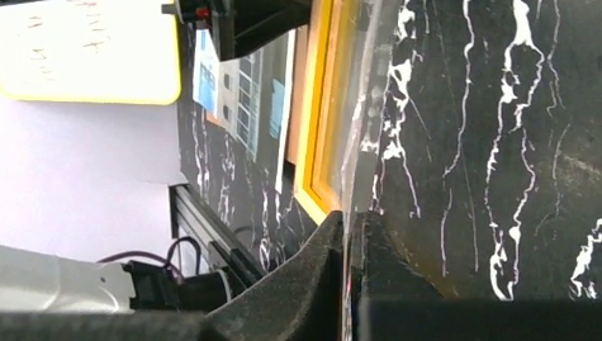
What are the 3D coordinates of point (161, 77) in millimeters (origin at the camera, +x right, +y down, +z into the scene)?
(-186, -125, 772)

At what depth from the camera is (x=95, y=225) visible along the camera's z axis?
0.949 metres

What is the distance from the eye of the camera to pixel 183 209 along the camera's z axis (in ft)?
3.131

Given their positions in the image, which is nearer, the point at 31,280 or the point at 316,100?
the point at 316,100

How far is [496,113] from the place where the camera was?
0.866 ft

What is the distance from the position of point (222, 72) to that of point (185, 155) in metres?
0.265

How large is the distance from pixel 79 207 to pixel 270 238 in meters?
0.473

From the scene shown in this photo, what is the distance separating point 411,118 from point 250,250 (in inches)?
14.34

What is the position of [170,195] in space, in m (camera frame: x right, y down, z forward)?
(-0.220, 0.043, 0.985)

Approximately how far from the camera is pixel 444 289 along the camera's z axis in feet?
1.048

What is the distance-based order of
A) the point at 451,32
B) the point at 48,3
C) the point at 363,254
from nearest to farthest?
the point at 363,254 → the point at 451,32 → the point at 48,3

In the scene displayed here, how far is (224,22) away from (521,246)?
0.222m

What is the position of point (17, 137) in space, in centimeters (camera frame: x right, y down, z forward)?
(-41.2, -4.9, 86.6)

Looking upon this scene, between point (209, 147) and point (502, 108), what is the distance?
0.535m

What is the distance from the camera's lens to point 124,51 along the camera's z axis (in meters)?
0.771

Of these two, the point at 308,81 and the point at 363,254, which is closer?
the point at 363,254

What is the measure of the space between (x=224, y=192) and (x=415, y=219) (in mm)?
411

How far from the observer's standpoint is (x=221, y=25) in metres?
0.352

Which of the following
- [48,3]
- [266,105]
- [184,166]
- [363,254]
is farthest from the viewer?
[184,166]

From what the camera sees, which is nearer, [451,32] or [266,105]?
[451,32]

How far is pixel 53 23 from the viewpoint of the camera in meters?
0.783

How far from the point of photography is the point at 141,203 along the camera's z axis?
0.969 m

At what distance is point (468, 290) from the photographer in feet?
0.982
